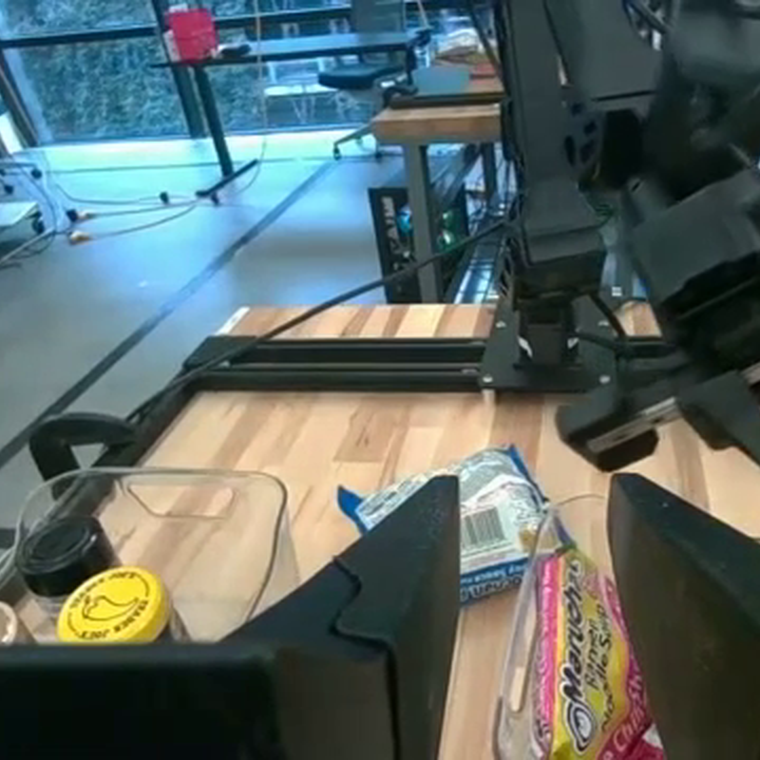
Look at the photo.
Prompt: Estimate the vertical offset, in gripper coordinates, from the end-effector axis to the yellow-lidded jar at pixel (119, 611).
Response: down: 154 mm

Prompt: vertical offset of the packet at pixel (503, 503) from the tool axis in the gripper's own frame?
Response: down: 171 mm

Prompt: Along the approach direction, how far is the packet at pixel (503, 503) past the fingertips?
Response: 302 mm

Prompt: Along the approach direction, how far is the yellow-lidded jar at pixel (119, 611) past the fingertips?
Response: 168 mm

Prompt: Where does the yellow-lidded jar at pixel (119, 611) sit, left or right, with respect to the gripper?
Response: left

